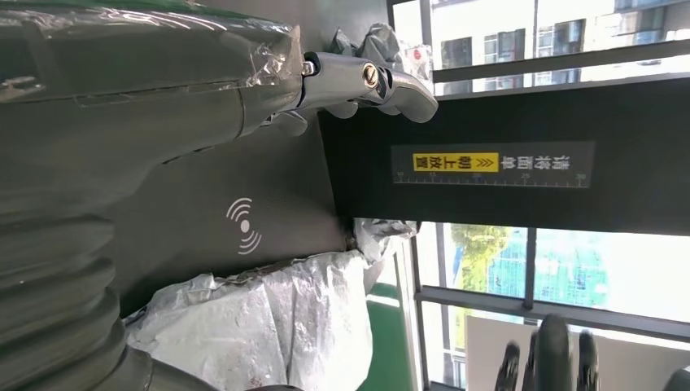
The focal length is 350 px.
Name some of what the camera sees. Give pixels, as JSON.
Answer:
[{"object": "yellow label", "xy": [452, 161]}]

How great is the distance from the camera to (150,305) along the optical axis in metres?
0.24
